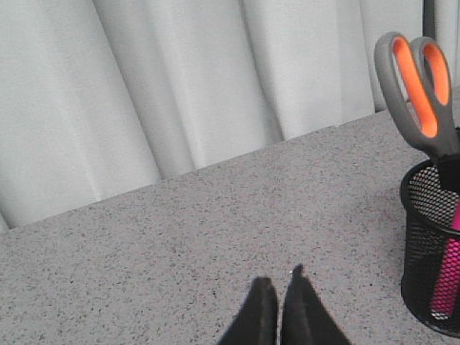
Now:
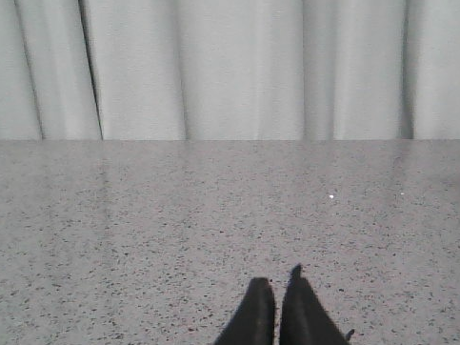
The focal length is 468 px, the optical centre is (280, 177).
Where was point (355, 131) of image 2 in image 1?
[216, 152]
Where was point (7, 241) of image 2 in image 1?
out of view
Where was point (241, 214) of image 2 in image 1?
out of view
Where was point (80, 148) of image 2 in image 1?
out of view
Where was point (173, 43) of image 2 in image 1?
out of view
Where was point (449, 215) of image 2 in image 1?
[347, 306]
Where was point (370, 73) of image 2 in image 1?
[216, 87]
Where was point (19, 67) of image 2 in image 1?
out of view
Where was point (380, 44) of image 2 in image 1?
[218, 50]
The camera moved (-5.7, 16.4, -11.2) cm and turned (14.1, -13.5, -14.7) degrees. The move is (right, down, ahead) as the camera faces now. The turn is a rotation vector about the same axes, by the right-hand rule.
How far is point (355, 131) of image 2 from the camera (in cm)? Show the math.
Match in image 1: (216, 152)
Lens distortion: small
With the camera's turn undone = (216, 152) rotated by (-14.1, 13.5, 14.7) degrees = (320, 266)
Disparity in y = 266 − 131 = 135 px
Pixels from centre = 266 − 177 = 89 px
Depth = (focal length × move down − pixels from centre × move ahead) ÷ disparity = (468 × 16.4 − 89 × (-11.2)) ÷ 135 = (7675.2 − (-996.8)) ÷ 135 = 8672 ÷ 135 = 64.2 cm
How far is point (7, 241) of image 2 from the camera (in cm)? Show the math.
Match in image 1: out of view, so can't triangulate
Depth ≈ 35.4 cm
